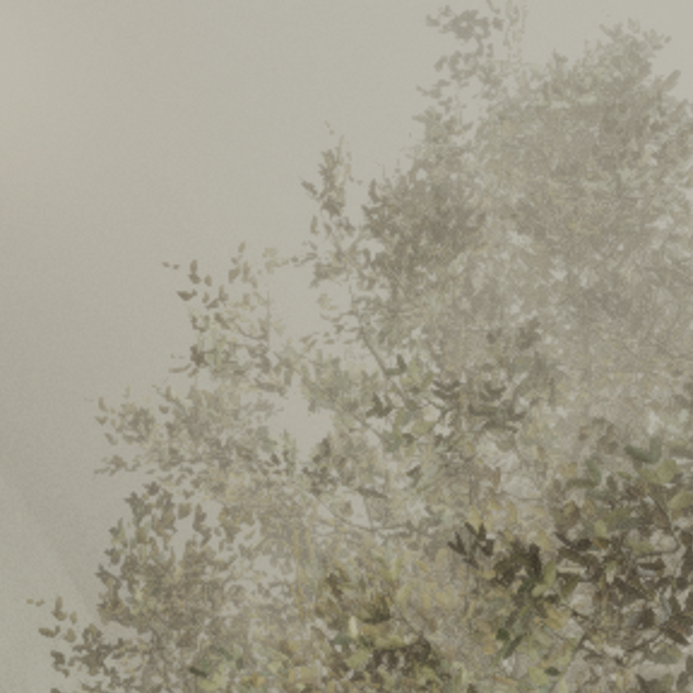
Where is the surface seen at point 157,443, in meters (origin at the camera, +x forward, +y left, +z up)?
(12.71, 3.16, -1.61)

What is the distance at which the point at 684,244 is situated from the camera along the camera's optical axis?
9778mm

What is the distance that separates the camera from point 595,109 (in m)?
9.32

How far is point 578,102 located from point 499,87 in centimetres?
251

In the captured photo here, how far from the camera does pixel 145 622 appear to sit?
410 inches

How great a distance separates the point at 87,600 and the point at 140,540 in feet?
114

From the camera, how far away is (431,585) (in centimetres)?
828

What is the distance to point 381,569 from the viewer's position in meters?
5.71

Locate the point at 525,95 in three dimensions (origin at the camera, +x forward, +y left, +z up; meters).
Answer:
(11.80, -2.71, 3.85)

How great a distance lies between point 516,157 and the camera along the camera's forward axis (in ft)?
32.0

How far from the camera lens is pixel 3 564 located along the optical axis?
34.5 meters
